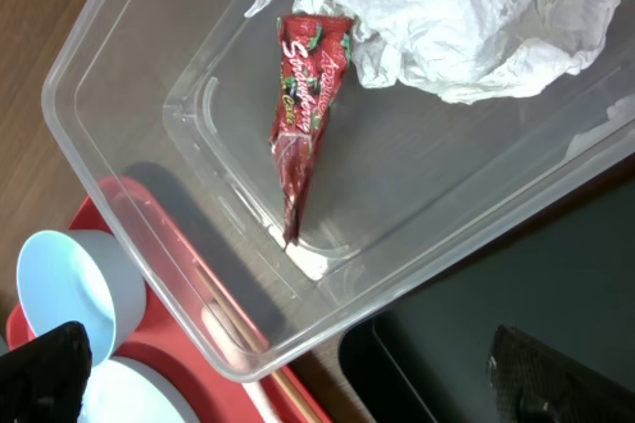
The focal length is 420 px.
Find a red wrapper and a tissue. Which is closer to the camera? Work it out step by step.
Red wrapper: pixel (313, 36), depth ≈ 22.4 cm
Tissue: pixel (474, 30), depth ≈ 14.7 cm
Comparison: 14.7 < 22.4
Answer: tissue
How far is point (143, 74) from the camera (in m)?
0.250
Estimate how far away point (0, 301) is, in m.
0.471
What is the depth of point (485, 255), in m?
0.229
